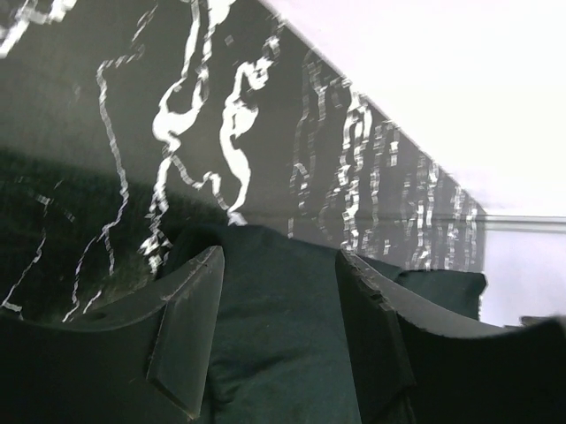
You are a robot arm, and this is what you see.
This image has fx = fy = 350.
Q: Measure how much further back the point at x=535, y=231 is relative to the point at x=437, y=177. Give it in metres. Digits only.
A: 0.261
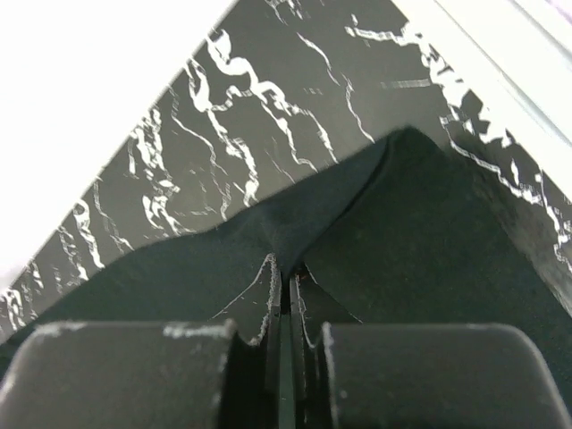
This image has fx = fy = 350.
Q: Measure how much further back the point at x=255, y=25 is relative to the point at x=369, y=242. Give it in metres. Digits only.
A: 0.058
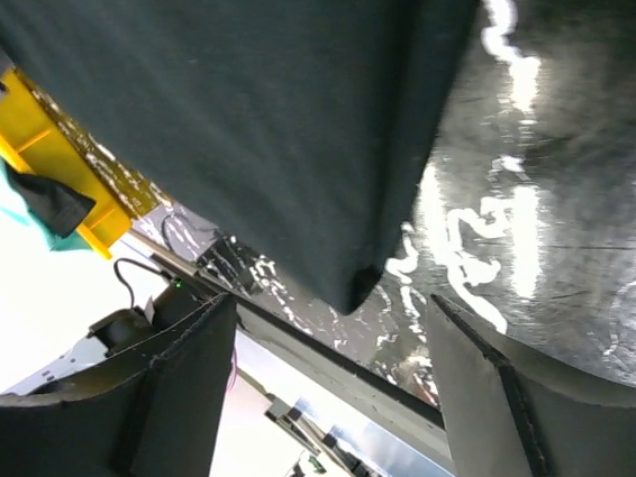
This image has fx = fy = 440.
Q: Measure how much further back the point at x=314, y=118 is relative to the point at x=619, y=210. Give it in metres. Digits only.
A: 0.041
